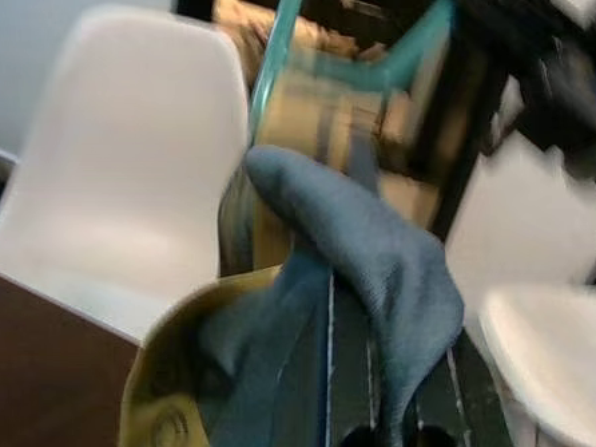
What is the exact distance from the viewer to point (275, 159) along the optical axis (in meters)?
0.110

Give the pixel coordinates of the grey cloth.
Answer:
[358,265]

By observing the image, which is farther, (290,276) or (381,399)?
(290,276)

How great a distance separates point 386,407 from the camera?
72 millimetres

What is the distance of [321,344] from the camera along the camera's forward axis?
0.076m

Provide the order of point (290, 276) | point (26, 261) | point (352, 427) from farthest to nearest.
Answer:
point (26, 261) > point (290, 276) > point (352, 427)

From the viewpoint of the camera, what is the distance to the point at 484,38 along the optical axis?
216mm

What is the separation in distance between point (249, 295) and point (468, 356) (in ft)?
0.184

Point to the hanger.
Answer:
(290, 0)

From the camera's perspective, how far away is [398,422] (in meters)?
0.071

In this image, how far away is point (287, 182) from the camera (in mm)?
104

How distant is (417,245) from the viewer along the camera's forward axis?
0.090 metres

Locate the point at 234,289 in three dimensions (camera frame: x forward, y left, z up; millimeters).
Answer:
(124, 14, -15)

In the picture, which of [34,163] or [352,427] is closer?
[352,427]

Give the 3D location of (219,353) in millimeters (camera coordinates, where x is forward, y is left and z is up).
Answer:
(123, 17, -28)

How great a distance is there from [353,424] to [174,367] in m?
0.069

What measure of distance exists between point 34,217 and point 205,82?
12.84 inches

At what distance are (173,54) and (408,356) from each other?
0.841m

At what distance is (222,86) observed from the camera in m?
0.851
